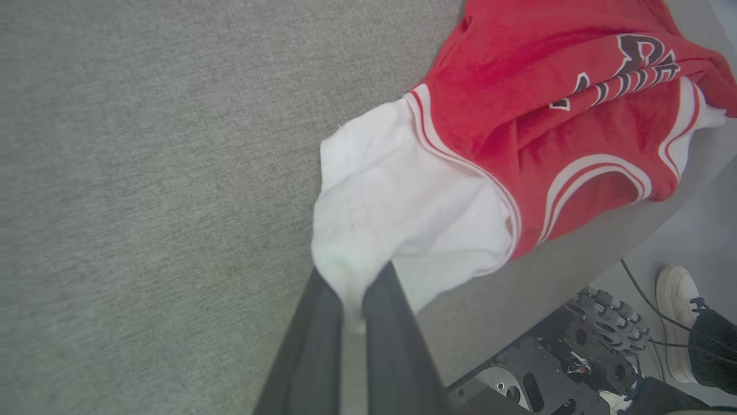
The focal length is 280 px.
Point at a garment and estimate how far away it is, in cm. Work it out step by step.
Location: (536, 136)
Endpoints: (458, 24), (553, 237)
Span in the image = √((553 − 458)² + (237 − 24)²) = 233 px
Real span ≈ 15.7 cm
Depth = focal length × real span ÷ span in the image = 280 × 15.7 ÷ 233 = 18.9 cm
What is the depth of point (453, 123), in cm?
16.6
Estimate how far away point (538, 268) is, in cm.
20.5
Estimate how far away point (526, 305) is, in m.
0.205
